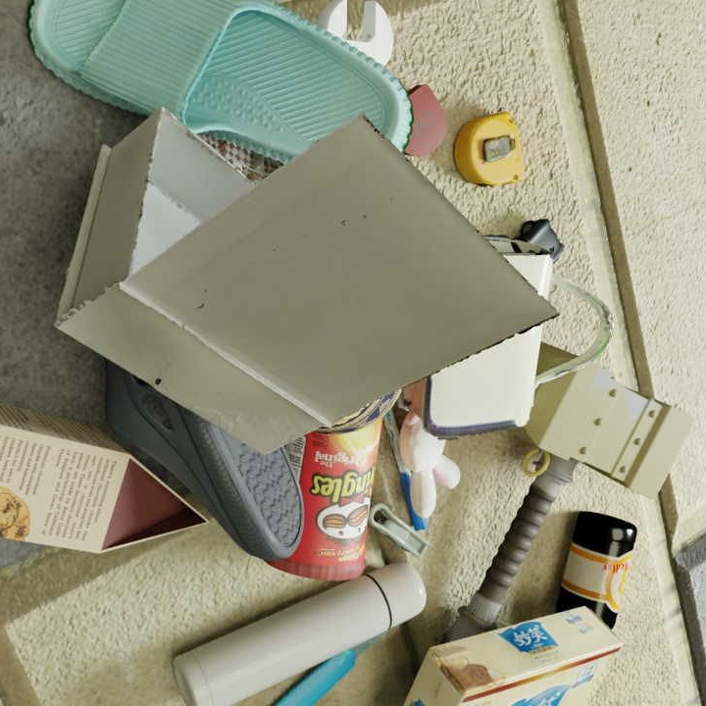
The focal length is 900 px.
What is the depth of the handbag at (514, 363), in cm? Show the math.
Edges: (428, 431), (583, 288)
Actual size across the view: about 17.0 cm
Apparent size = sqrt((583 - 428)^2 + (431 - 288)^2) = 211 px
Depth = focal length * actual size / apparent size = 900 * 17.0 / 211 = 72.5 cm
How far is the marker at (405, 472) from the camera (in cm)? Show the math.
Edges: (386, 413), (421, 531)
Actual size across the view: about 11.1 cm
Apparent size = sqrt((421 - 386)^2 + (531 - 413)^2) = 123 px
Depth = focal length * actual size / apparent size = 900 * 11.1 / 123 = 81.2 cm
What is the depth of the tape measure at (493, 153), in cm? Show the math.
Edges: (493, 113), (493, 186)
Actual size across the view: about 6.4 cm
Apparent size = 186 - 113 = 73 px
Depth = focal length * actual size / apparent size = 900 * 6.4 / 73 = 78.9 cm
